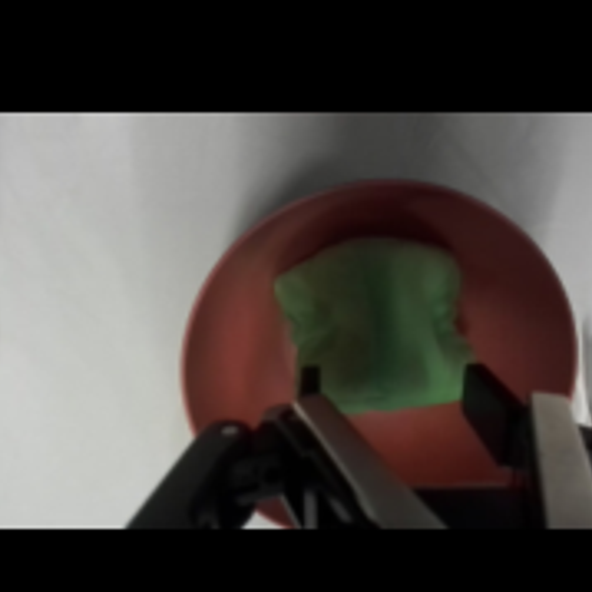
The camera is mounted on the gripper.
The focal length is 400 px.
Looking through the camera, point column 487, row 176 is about 0.214 metres away.
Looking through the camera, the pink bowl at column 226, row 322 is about 0.199 metres away.
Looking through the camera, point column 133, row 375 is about 0.243 metres away.
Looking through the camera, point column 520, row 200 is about 0.215 metres away.
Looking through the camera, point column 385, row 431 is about 0.239 metres away.
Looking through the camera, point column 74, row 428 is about 0.251 metres away.
